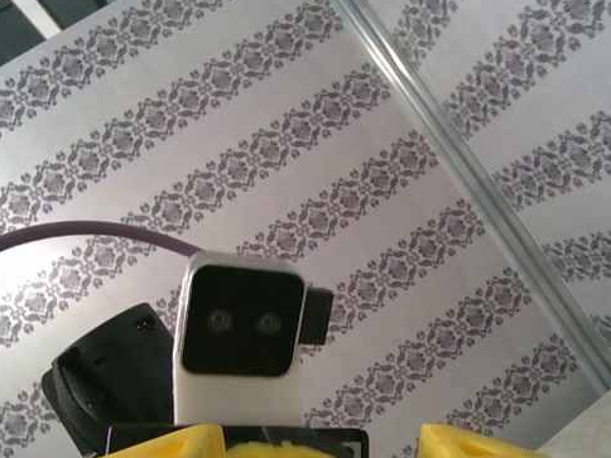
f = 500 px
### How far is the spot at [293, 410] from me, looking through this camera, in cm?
Approx. 19.1 centimeters.

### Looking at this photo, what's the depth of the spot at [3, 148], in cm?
Approx. 75.7 centimeters.

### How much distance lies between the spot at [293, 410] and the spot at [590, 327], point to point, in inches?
Approx. 28.8 inches.

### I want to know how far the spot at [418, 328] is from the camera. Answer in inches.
Approx. 30.4 inches.

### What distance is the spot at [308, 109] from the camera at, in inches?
Approx. 31.7 inches.

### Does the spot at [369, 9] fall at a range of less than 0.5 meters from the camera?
Nope.

